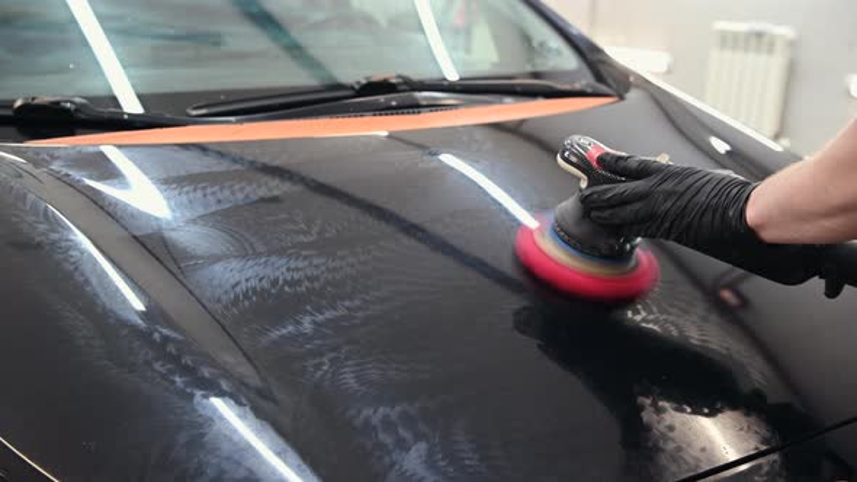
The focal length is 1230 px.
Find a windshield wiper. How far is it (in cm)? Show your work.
Location: (398, 87)
Opposite edges: (186, 111), (610, 90)
Size in the image = sqrt((610 - 186)^2 + (111 - 90)^2) = 425 px
Real size: about 62.2 cm
Distance = focal length * real size / size in the image = 1230 * 62.2 / 425 = 180.0 cm
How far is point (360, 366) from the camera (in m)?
1.233
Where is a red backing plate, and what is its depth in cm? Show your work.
Location: (587, 279)
Opposite edges: (517, 256), (652, 286)
Size in the image = sqrt((652 - 517)^2 + (286 - 256)^2) = 138 px
Real size: about 15.5 cm
Distance = focal length * real size / size in the image = 1230 * 15.5 / 138 = 138.2 cm
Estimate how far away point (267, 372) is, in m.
1.220
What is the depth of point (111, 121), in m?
1.593
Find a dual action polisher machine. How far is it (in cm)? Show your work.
Location: (586, 240)
Opposite edges: (562, 144), (604, 301)
Size in the image = sqrt((604 - 562)^2 + (301 - 144)^2) = 163 px
Real size: about 18.4 cm
Distance = focal length * real size / size in the image = 1230 * 18.4 / 163 = 138.8 cm
